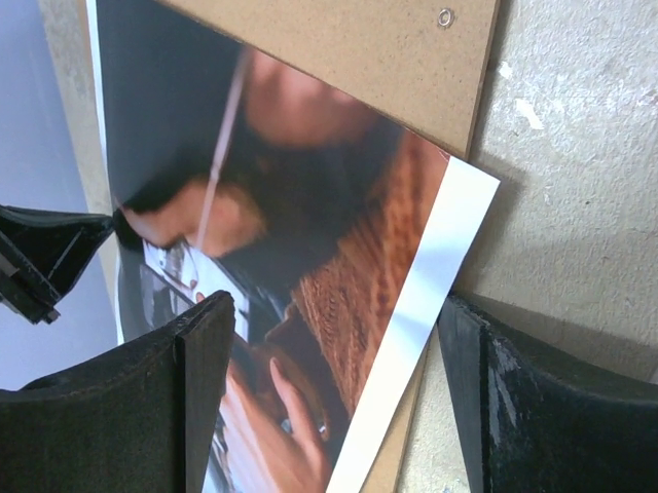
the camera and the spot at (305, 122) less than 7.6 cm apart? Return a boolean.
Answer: false
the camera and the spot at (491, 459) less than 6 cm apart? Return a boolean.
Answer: false
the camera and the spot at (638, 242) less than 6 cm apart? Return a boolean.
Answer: false
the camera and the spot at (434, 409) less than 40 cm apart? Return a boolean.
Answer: true
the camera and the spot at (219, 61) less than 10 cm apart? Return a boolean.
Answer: false
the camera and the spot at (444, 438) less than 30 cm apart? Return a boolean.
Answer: true
